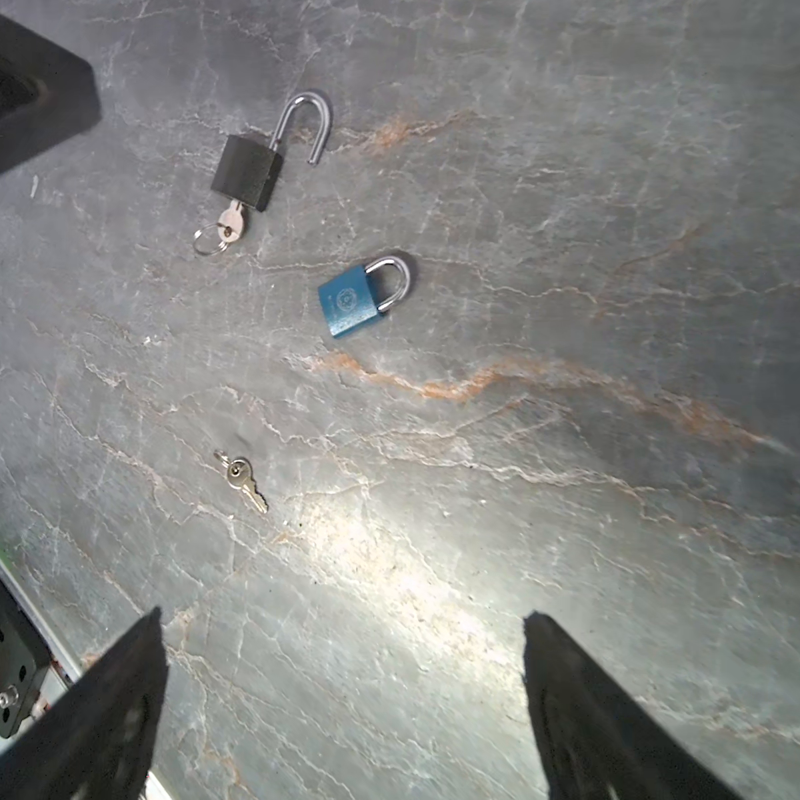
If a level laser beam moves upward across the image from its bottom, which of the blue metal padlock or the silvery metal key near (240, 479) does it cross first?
the silvery metal key

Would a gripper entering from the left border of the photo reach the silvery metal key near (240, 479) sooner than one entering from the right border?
yes

